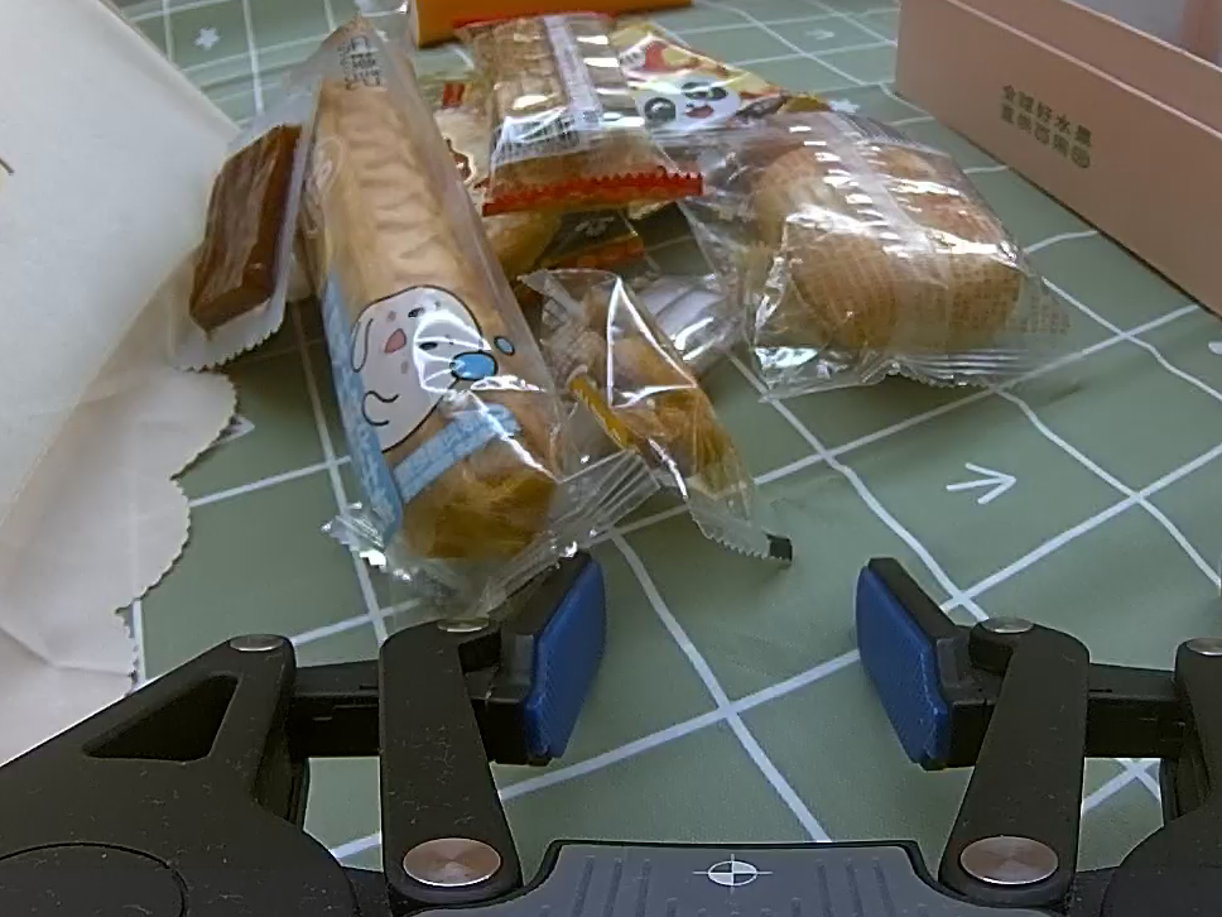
**Estimate the physical length of the panda packet seen at <616, 360> from the picture.
a: 204 millimetres
b: 46 millimetres
c: 75 millimetres
d: 124 millimetres**
c

**Estimate the real-world distance between the panda packet seen at <616, 360> and the bread seen at <385, 229>.
a: 33 millimetres
b: 97 millimetres
c: 57 millimetres
d: 19 millimetres**
c

**How far back from the lens is the bread seen at <385, 229>?
a: 107 millimetres
b: 185 millimetres
c: 36 millimetres
d: 62 millimetres**
b

**What's the distance from my viewpoint to the panda packet seen at <616, 360>?
a: 115 millimetres
b: 178 millimetres
c: 75 millimetres**
b

